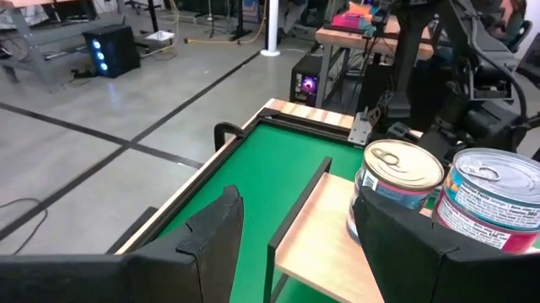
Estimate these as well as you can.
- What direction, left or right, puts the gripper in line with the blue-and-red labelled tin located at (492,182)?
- Right.
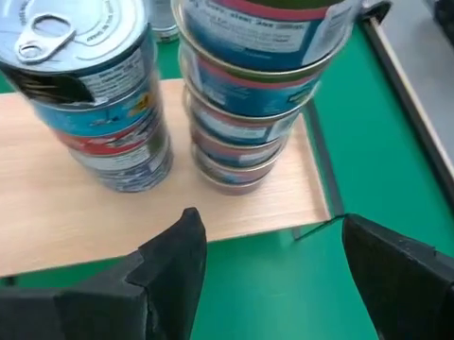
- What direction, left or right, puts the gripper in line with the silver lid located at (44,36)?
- Left.
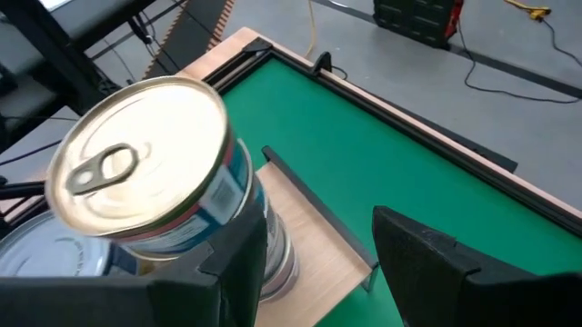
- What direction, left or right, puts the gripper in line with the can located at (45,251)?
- Left.
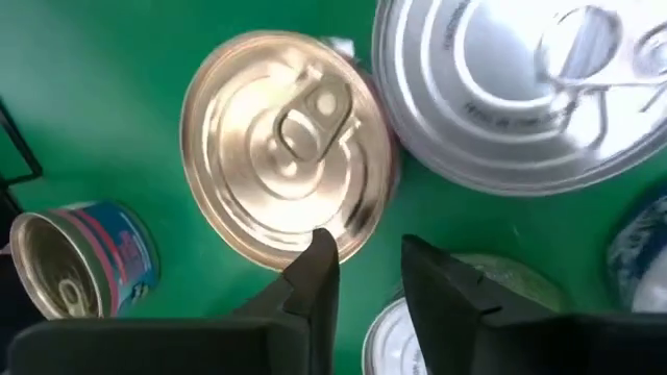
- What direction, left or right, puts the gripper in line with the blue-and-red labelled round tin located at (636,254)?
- Right.
